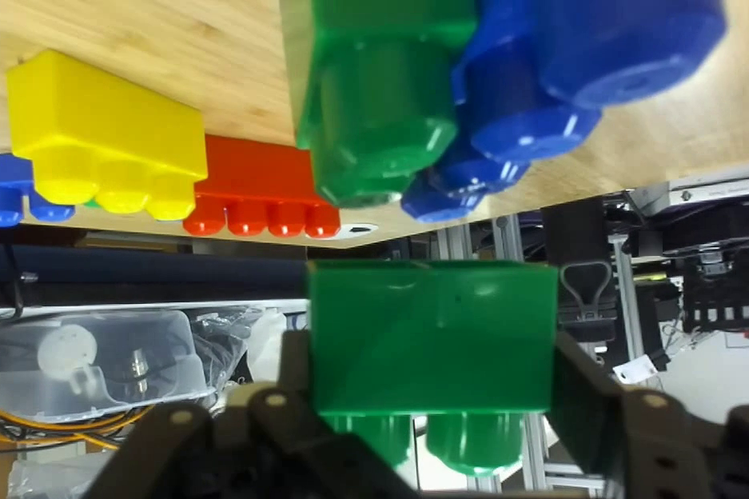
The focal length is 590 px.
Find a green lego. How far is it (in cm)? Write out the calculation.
Location: (432, 330)
Edges: (311, 367), (551, 367)
Span in the image = 551 - 311 = 240 px
True span ~ 6.1 cm
Depth = focal length * true span / span in the image = 590 * 6.1 / 240 = 15.0 cm
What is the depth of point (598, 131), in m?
0.447
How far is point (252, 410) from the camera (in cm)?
11.9
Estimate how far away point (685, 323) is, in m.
1.502
